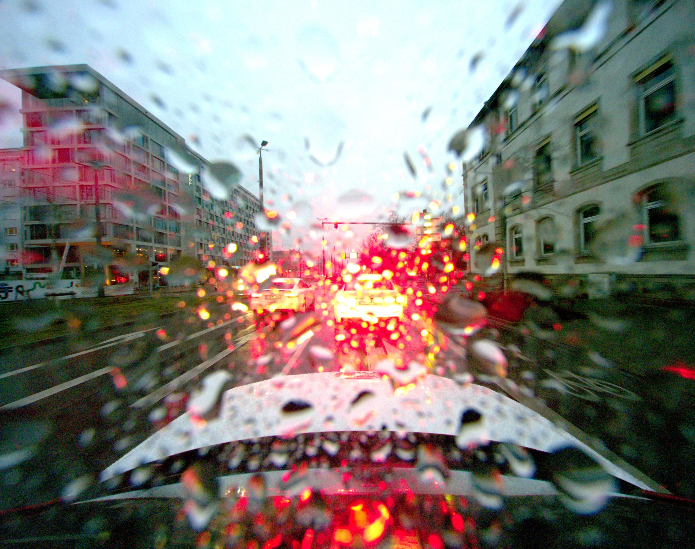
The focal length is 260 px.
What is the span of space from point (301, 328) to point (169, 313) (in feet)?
17.7

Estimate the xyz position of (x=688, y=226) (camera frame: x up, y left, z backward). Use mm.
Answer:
(1310, -9643, -7468)

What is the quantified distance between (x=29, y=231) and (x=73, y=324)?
5784 centimetres

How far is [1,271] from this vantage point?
48457mm

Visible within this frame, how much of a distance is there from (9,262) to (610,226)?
83.3 metres

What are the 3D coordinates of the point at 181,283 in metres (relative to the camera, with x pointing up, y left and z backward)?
(-2.37, 39.78, -60.37)

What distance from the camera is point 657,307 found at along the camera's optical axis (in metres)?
7.83

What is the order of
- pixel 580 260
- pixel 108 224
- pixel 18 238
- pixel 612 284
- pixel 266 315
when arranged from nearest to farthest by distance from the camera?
1. pixel 266 315
2. pixel 612 284
3. pixel 580 260
4. pixel 108 224
5. pixel 18 238

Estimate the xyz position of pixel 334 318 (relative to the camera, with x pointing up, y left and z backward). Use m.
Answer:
(-1.09, 0.43, -6.32)

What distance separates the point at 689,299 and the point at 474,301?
562 cm

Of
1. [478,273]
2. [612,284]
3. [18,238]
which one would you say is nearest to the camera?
[612,284]

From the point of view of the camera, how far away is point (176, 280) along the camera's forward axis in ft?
178

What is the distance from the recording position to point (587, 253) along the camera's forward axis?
10.7 m

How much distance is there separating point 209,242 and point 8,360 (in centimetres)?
7142

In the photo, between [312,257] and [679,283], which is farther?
[312,257]

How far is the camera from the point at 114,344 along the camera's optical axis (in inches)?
231

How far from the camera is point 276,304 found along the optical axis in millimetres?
8596

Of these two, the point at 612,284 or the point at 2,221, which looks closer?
the point at 612,284

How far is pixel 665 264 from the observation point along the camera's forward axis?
8.05 meters

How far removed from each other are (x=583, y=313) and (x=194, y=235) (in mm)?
71463

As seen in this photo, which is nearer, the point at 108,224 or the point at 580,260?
the point at 580,260

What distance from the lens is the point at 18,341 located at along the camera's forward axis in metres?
5.92

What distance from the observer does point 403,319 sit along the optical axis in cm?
621
